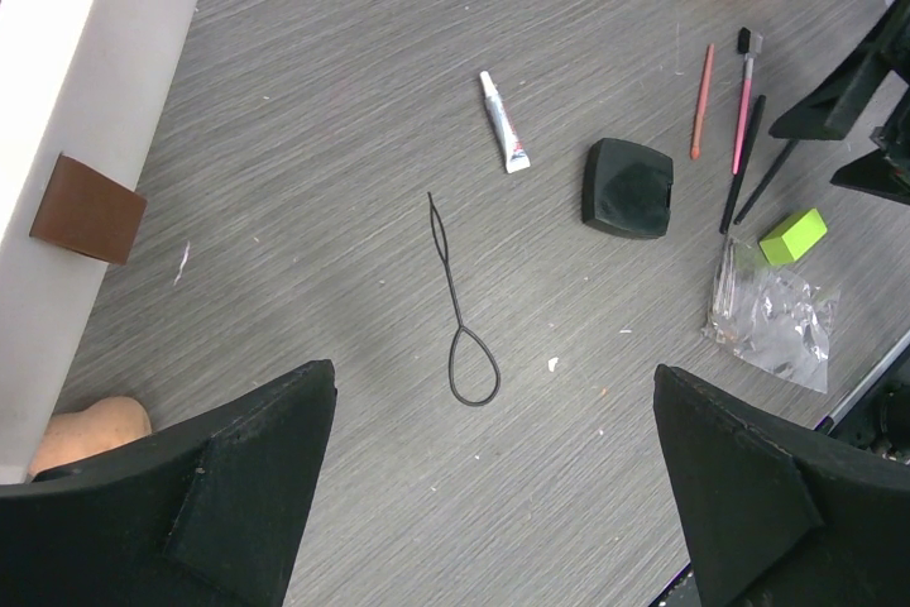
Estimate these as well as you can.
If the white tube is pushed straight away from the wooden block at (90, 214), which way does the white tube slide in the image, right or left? right
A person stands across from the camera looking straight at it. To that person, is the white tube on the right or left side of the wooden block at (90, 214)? left
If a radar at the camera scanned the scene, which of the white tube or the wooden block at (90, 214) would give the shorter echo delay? the wooden block
